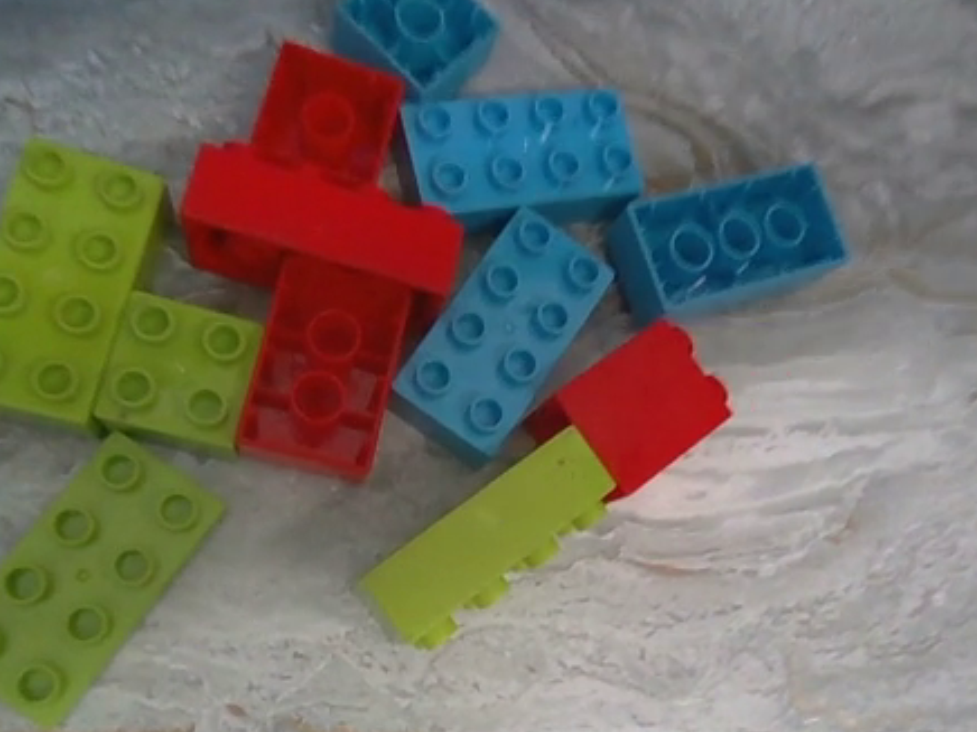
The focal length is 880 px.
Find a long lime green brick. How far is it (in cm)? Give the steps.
Pixel: (75, 589)
Edges: (24, 536), (137, 628)
Size in the image = √((137 − 24)² + (628 − 536)²) = 146 px
Physical size ≈ 3.3 cm
Depth = focal length × physical size / size in the image = 880 × 3.3 / 146 = 19.9 cm
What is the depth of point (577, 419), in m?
0.218
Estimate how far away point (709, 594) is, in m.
0.255
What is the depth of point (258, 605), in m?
0.220
